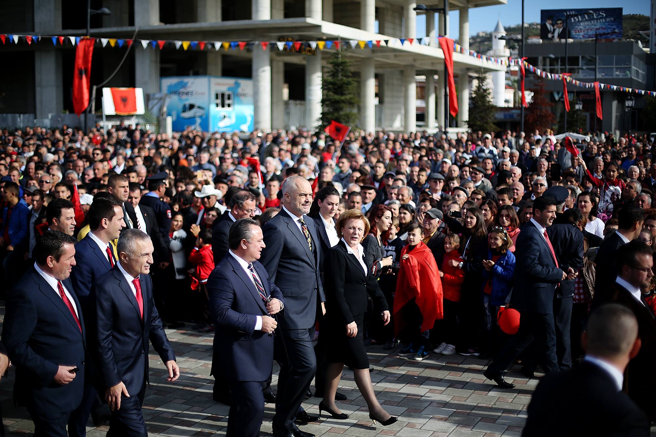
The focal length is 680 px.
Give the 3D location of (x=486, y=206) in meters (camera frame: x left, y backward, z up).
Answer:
(-2.05, -8.84, 0.16)

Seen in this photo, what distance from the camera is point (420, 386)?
7.19 metres

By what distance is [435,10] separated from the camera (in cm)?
2250

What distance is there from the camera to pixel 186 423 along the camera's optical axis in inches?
245

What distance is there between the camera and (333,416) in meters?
6.25

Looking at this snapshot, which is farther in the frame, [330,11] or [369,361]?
[330,11]

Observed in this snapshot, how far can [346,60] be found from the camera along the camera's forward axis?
3331 cm

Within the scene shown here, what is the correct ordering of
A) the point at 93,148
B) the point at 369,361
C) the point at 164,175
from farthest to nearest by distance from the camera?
the point at 93,148 → the point at 164,175 → the point at 369,361

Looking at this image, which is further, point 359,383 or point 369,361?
point 369,361

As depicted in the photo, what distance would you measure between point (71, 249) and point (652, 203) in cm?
862

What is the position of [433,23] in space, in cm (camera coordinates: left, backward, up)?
(-812, -5272, 1502)

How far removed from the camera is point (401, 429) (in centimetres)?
596

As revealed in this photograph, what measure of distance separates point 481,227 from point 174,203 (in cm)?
516

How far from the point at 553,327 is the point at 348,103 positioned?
90.9ft

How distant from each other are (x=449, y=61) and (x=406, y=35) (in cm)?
2884

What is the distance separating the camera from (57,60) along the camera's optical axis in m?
44.6

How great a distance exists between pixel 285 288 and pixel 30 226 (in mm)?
5594

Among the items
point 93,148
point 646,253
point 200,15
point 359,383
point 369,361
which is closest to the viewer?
point 646,253

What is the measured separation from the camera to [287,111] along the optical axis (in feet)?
151

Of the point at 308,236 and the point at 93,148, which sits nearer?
the point at 308,236

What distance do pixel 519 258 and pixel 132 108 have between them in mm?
23354

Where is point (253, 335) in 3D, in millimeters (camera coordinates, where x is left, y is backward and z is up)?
(549, -5020, -861)

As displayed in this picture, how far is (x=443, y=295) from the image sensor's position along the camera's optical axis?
8453mm
